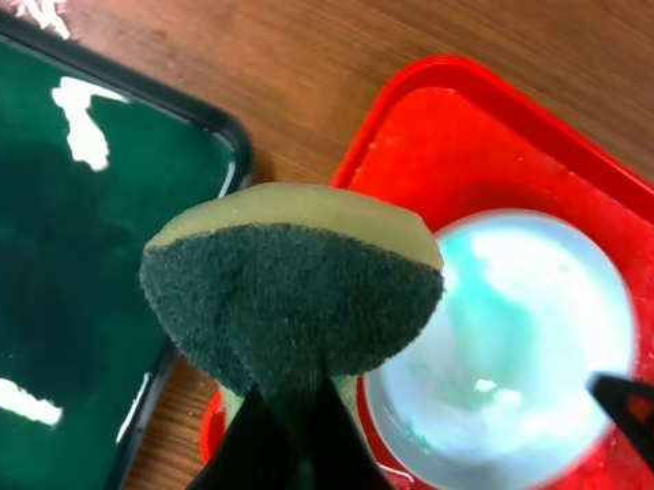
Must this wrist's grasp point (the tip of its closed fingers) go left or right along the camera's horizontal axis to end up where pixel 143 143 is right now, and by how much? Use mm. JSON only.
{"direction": "left", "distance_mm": 96}

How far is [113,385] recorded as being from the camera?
254 millimetres

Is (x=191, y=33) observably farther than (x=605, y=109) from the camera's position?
No

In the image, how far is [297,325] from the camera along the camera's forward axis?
0.083m

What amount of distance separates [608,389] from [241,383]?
30.5 cm

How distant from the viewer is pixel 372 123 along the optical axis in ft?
0.856

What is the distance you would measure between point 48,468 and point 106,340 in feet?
0.286

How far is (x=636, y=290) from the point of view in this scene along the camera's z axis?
329 millimetres

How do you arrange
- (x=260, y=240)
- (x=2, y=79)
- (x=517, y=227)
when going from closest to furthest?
(x=260, y=240), (x=2, y=79), (x=517, y=227)

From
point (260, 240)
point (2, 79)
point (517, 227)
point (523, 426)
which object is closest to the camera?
point (260, 240)

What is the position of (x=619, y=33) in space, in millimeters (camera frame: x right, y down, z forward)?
(193, -141, 305)

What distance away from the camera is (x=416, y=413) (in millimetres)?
298

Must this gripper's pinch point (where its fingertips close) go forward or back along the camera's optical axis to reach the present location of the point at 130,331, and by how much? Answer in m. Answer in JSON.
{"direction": "forward", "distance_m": 0.158}

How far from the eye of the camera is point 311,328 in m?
0.084

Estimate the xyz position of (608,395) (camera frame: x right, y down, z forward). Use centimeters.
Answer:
(18.6, 10.0, 30.4)

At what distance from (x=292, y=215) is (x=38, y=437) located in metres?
0.262

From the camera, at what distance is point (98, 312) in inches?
9.75

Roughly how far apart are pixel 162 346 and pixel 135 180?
0.099 meters

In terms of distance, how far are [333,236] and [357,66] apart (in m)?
0.215

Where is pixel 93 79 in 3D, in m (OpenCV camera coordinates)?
(-0.128, -0.091, 0.233)

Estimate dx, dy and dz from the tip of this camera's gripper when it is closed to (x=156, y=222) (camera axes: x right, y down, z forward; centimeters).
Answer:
(-9.1, -4.7, 15.4)

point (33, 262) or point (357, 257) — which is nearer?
point (357, 257)

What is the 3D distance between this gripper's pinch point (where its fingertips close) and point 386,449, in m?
0.231

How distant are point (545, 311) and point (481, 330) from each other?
46 mm

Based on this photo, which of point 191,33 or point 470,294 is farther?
point 470,294

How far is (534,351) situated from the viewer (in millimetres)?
312

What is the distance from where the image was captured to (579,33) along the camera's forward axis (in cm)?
29.8
